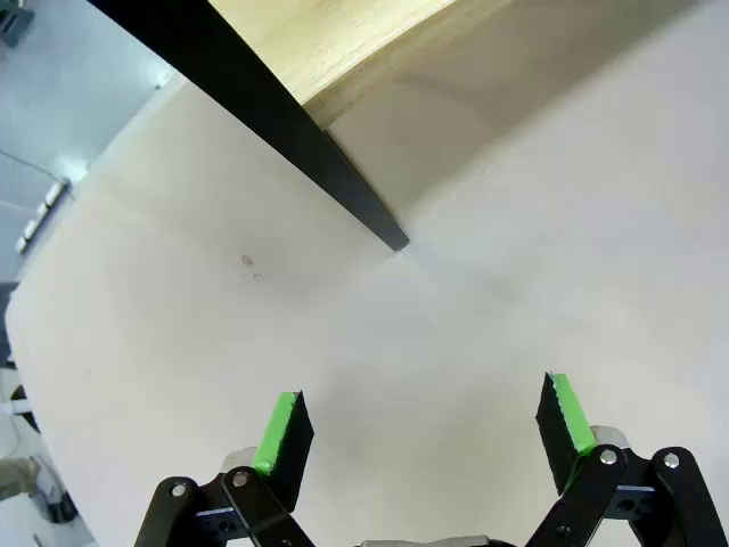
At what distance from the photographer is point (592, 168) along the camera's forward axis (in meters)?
0.224

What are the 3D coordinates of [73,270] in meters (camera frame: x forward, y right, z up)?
(0.312, -0.266, 0.008)

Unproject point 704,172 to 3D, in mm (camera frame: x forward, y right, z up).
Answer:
(204, 231, 73)

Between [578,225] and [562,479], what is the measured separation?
16.9 centimetres

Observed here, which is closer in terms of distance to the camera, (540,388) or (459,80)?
(540,388)

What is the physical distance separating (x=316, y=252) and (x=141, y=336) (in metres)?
0.156

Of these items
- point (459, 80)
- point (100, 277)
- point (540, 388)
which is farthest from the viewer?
point (100, 277)

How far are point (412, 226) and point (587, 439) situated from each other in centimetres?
17.2

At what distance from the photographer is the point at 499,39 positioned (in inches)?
9.67

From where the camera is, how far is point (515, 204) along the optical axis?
23.4cm

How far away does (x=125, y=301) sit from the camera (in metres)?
0.292

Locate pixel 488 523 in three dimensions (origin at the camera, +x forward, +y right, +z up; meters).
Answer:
(0.218, 0.077, -0.152)

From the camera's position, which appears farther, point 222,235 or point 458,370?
point 222,235

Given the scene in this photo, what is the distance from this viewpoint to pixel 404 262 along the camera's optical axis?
0.806 feet

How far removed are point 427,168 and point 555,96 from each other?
10.2 cm

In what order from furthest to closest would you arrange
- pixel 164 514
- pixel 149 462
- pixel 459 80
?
1. pixel 149 462
2. pixel 459 80
3. pixel 164 514

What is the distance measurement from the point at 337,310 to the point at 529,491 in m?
0.165

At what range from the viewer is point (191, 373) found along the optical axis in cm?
27.2

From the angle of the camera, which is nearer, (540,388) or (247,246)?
(540,388)

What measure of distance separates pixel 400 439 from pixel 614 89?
0.888 ft

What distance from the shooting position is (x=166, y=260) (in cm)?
28.5

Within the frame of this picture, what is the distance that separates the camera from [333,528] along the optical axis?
239 millimetres

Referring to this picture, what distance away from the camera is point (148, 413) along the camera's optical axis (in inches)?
10.95
